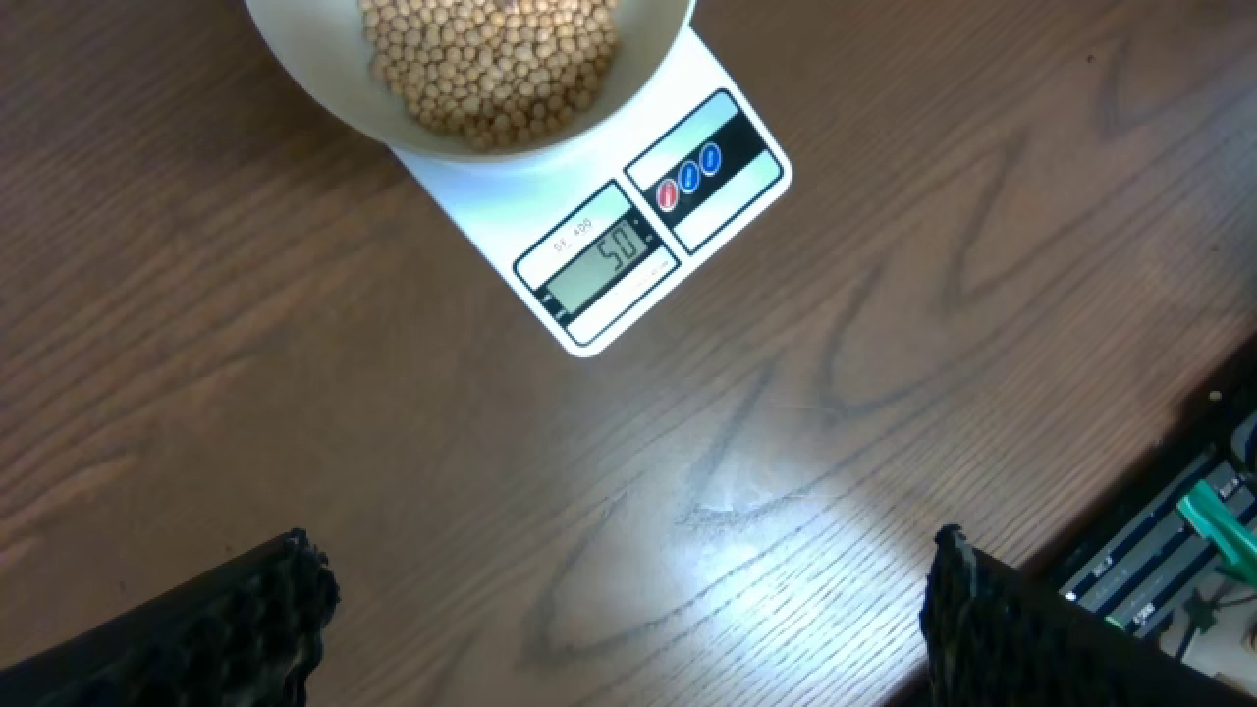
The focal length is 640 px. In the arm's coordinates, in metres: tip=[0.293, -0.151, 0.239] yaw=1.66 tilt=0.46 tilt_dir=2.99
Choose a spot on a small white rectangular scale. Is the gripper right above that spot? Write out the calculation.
Small white rectangular scale: at (596, 224)
Spot straight below the gripper: (577, 413)
Error right in the image ≈ 0.008 m
Error up in the image ≈ 0.096 m
Image right, in the arm's axes = (cos(yaw), sin(yaw)) = (cos(1.66), sin(1.66)) = (-0.089, 0.996)
Image up, in the arm's axes = (-sin(yaw), cos(yaw)) = (-0.996, -0.089)
Move = error right * image right + error up * image up = 0.008 * (-0.089, 0.996) + 0.096 * (-0.996, -0.089) = (-0.096, -0.001) m
New position = tip + move = (0.293, -0.151) + (-0.096, -0.001) = (0.197, -0.152) m
Distance to move = sqrt((-0.096)^2 + (-0.001)^2) = 0.096 m
Lined up (within 0.02 m)? 0.096 >= 0.02, so no
